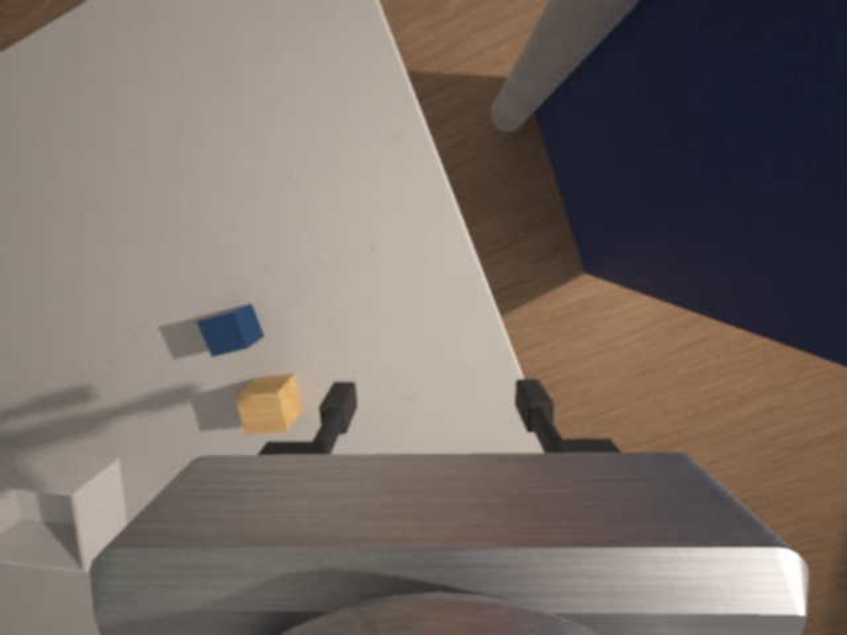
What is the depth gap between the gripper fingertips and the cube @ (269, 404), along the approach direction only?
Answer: 9.7 cm
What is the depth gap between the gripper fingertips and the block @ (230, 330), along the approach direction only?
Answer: 10.2 cm
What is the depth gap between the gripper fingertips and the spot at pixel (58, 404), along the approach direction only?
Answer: 12.9 cm
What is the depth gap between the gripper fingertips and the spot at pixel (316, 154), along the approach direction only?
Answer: 12.9 cm
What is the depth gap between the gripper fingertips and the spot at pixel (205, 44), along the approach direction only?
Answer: 12.9 cm
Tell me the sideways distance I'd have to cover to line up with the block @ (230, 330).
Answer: 14.0 cm to the left
